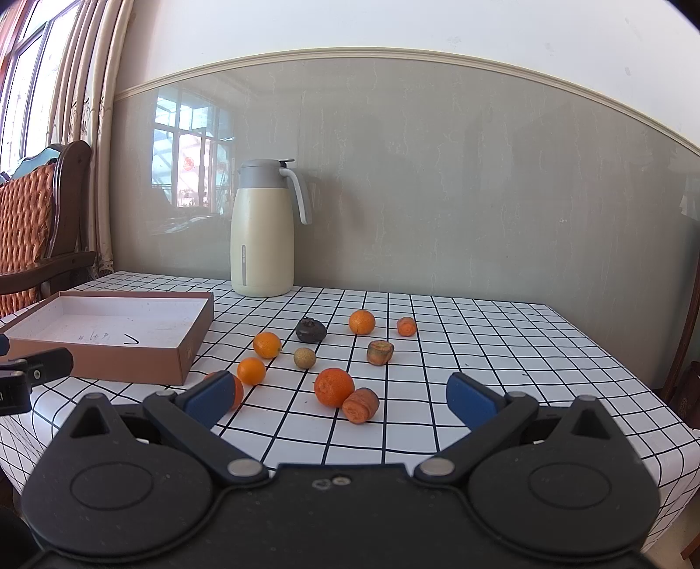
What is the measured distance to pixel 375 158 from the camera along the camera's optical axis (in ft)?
2.199

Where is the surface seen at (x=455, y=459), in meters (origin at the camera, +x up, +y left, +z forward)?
(-0.033, -0.023, 0.059)

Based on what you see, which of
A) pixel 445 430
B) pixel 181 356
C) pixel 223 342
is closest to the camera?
pixel 445 430

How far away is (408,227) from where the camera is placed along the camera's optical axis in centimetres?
70.1

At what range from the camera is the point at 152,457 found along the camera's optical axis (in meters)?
0.053

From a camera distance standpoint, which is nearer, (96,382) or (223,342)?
(96,382)

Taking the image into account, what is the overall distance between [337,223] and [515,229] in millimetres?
412

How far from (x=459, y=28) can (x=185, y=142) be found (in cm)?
76.0

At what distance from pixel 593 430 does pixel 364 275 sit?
0.683 meters

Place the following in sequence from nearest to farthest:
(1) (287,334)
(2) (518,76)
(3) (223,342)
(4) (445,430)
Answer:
(4) (445,430), (3) (223,342), (1) (287,334), (2) (518,76)

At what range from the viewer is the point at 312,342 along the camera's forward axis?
45.4cm

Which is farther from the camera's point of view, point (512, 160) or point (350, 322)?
point (512, 160)

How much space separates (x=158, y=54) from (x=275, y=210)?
71.6 cm

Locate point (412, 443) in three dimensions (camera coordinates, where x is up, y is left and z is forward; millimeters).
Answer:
(-127, -60, 262)

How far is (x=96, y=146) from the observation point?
0.684 metres

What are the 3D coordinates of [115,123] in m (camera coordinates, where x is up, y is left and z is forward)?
(0.539, 0.705, 0.716)

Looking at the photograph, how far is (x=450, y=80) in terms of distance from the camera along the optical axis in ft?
1.947

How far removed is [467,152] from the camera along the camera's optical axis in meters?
0.636

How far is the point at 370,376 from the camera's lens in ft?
1.234

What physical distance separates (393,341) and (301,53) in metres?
0.686

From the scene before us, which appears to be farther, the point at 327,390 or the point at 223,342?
the point at 223,342

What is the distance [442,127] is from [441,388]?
1.858 feet

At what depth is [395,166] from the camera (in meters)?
0.669
